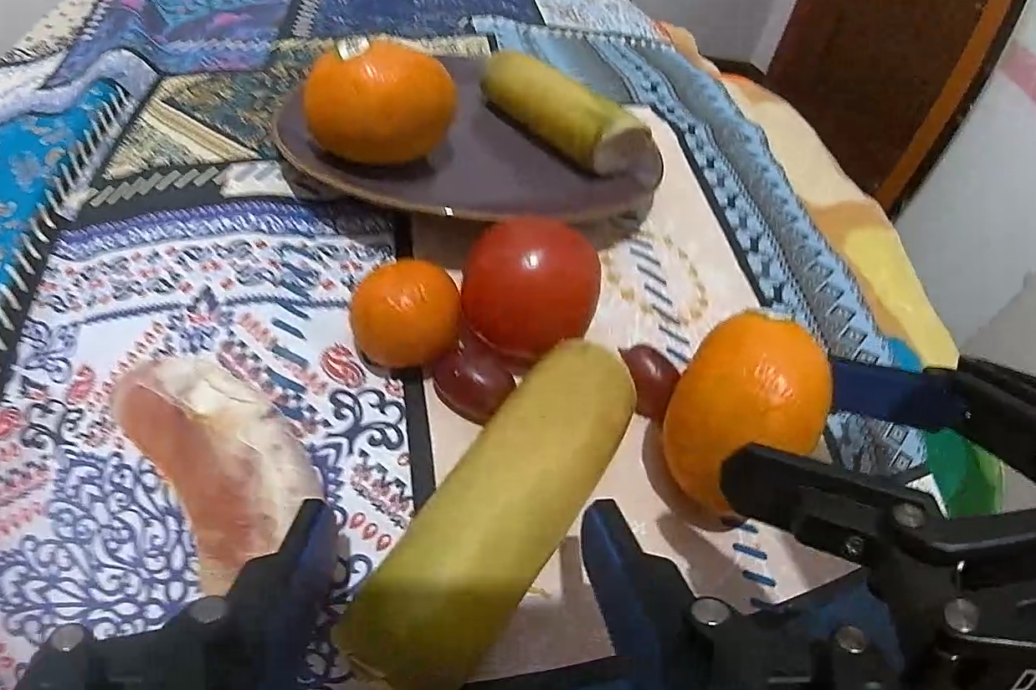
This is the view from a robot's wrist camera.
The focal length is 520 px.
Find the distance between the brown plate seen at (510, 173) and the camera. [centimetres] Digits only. 23.0
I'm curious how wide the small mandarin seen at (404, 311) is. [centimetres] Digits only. 3.5
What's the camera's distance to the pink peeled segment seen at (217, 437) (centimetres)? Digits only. 13.3
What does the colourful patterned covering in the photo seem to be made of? It seems to be made of fabric.
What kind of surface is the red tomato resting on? A patterned patchwork-style cloth
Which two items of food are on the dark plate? An orange citrus fruit and a yellow-green, cylinder-shaped piece of food are on the plate.
